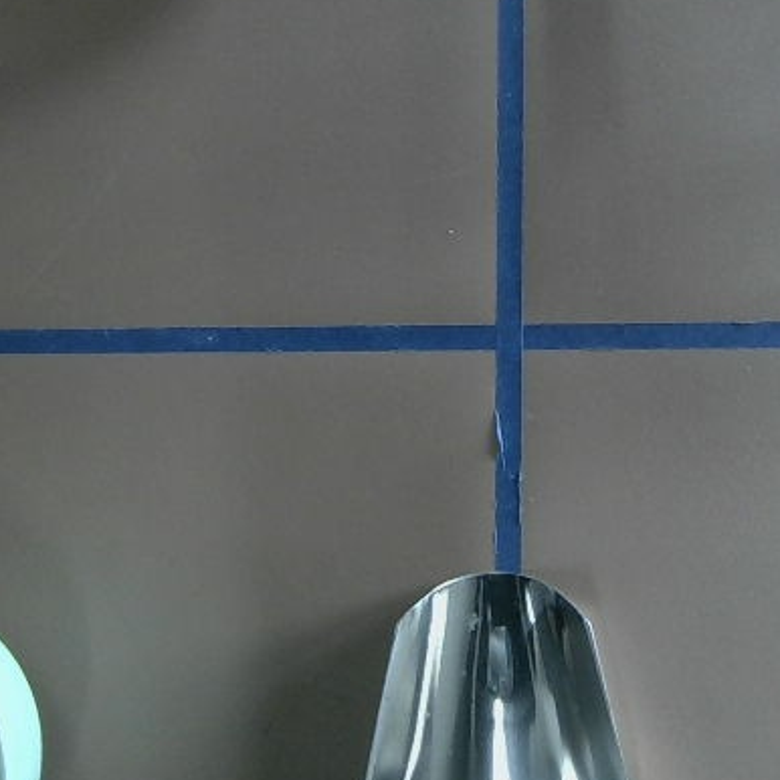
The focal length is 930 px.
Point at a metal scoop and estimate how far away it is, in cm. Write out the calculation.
Pixel: (496, 746)
Opposite edges: (380, 708), (607, 708)
Apparent span = 607 - 380 = 227 px
Actual span ≈ 8.0 cm
Distance = focal length · actual span / apparent span = 930 · 8.0 / 227 = 32.8 cm
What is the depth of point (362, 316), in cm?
36.8
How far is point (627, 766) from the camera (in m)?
0.354
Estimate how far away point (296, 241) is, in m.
0.372
